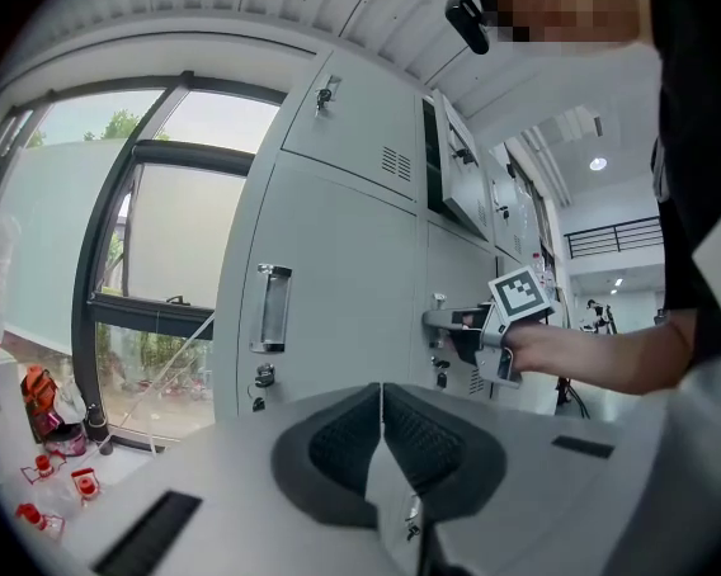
depth of pixel (x=452, y=366) ... 36.1 centimetres
camera range to pixel (x=460, y=325) ... 26.6 centimetres
range pixel (x=460, y=325) to pixel (x=400, y=396) ... 22.0 centimetres
greater camera distance (pixel (x=517, y=268), pixel (x=400, y=396)) ... pixel (x=517, y=268)
pixel (x=465, y=300) depth from viewpoint ... 39.5 centimetres
farther target (pixel (x=343, y=236), pixel (x=472, y=223)) ... pixel (x=472, y=223)
